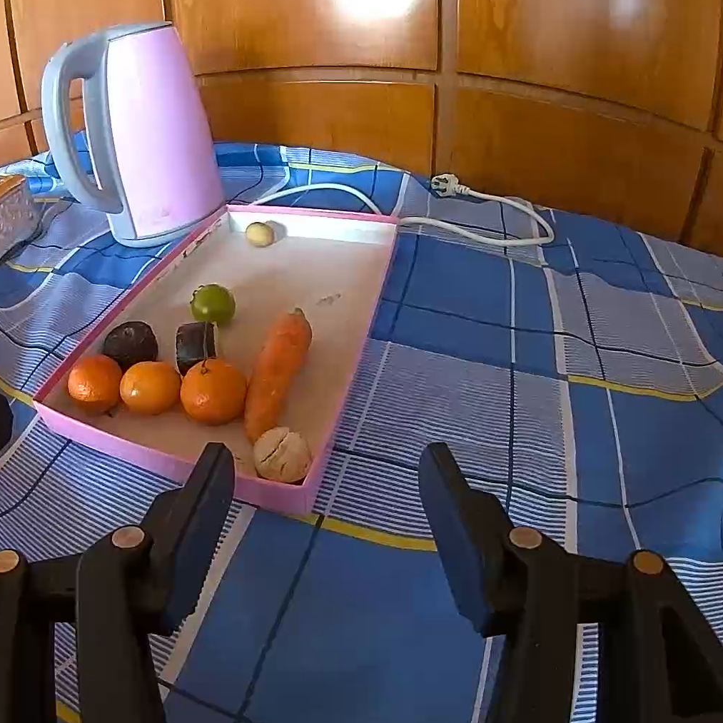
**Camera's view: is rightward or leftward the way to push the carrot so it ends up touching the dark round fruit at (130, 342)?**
leftward

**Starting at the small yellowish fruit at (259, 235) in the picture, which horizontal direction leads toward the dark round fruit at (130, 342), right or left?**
left

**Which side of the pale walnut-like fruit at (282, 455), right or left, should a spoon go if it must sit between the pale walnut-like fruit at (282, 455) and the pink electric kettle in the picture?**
left

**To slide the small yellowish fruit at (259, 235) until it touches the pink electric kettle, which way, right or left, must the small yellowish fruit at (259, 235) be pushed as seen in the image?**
left

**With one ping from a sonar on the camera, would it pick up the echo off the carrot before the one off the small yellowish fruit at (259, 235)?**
yes

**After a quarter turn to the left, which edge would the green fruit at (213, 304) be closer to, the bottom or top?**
bottom

